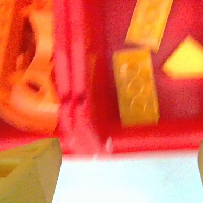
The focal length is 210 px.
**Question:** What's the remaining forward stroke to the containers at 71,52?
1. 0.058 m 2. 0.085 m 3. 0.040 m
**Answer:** 1.

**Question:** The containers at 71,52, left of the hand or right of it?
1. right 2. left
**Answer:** 2.

